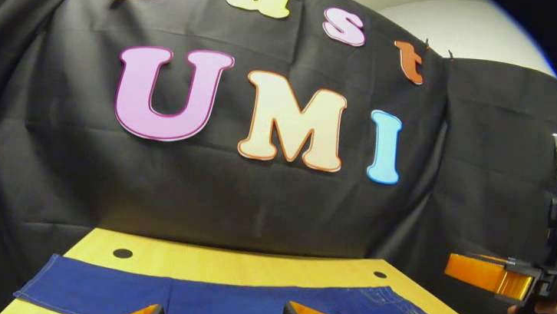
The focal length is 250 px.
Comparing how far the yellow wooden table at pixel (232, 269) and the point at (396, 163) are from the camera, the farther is the point at (396, 163).
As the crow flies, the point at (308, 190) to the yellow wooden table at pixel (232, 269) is 332mm.
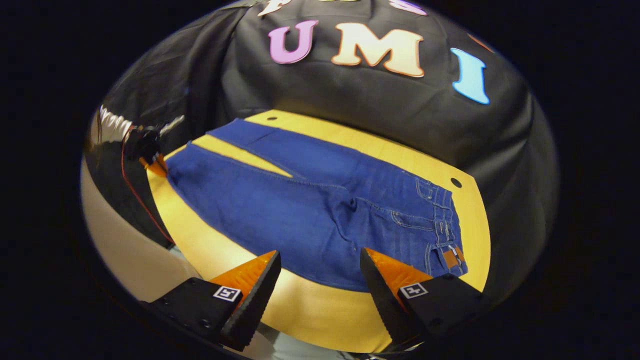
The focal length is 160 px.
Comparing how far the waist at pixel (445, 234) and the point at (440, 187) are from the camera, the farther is the point at (440, 187).
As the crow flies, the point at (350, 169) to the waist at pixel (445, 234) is 313mm.
